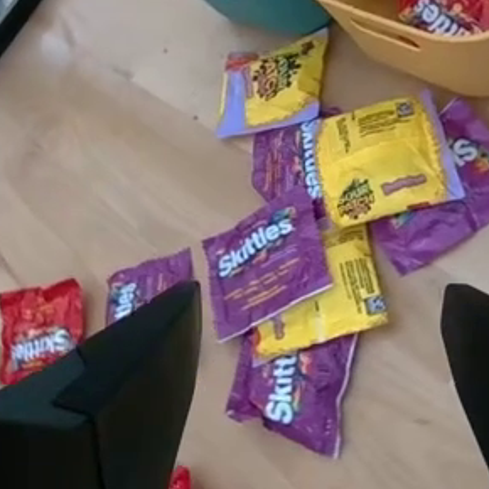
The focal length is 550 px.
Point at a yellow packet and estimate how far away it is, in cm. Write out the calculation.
Pixel: (385, 166)
Edges: (319, 175), (445, 143)
Apparent size = sqrt((445 - 319)^2 + (175 - 143)^2) = 130 px
Real size: about 7.5 cm
Depth = focal length * real size / apparent size = 550 * 7.5 / 130 = 31.7 cm
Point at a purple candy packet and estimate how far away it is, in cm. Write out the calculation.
Pixel: (289, 390)
Edges: (234, 378), (342, 395)
Apparent size = sqrt((342 - 234)^2 + (395 - 378)^2) = 109 px
Real size: about 6.4 cm
Depth = focal length * real size / apparent size = 550 * 6.4 / 109 = 32.3 cm
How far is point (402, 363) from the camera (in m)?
0.289
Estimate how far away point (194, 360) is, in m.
0.097
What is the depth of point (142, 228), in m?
0.407
